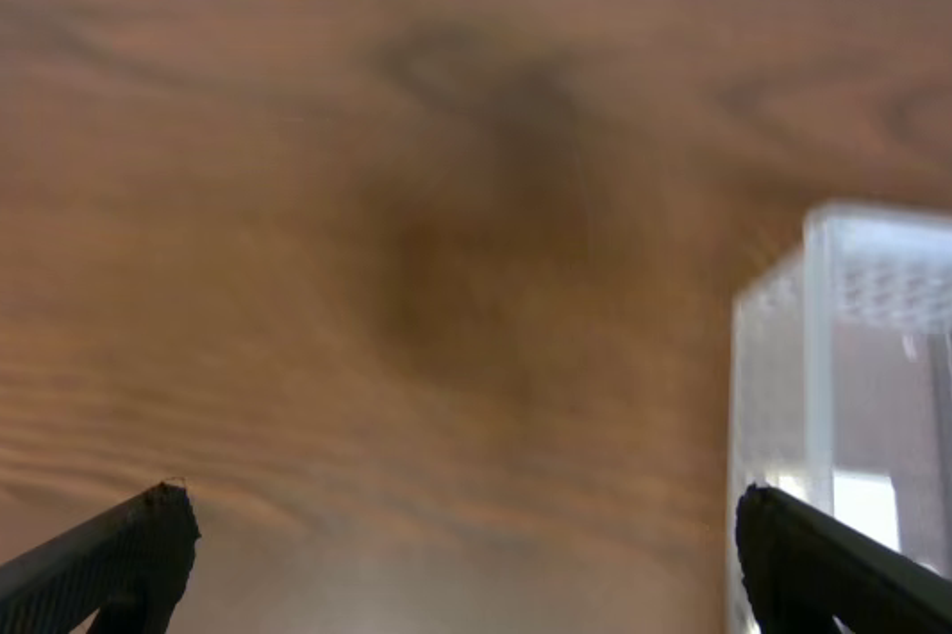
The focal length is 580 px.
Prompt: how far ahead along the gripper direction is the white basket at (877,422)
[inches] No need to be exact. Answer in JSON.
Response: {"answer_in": 6}

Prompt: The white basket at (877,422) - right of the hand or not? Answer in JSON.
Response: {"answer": true}

